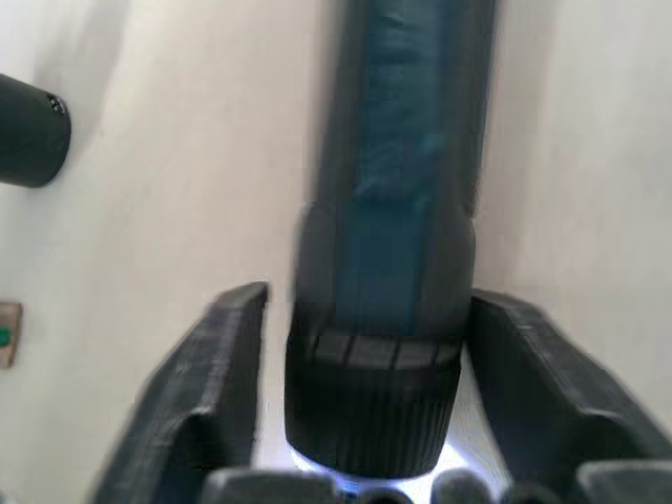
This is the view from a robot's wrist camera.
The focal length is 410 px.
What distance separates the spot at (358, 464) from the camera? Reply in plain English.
Along the camera's viewing axis, the spot at (358, 464) is 8.3 cm out.
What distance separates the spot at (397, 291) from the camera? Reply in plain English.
Along the camera's viewing axis, the spot at (397, 291) is 7.6 cm out.
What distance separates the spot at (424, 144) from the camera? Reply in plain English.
Along the camera's viewing axis, the spot at (424, 144) is 7.4 cm out.
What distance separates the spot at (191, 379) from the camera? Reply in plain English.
Along the camera's viewing axis, the spot at (191, 379) is 6.1 cm out.
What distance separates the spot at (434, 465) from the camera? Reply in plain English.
Along the camera's viewing axis, the spot at (434, 465) is 8.8 cm out.
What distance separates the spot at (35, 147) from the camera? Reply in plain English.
Along the camera's viewing axis, the spot at (35, 147) is 17.8 cm out.
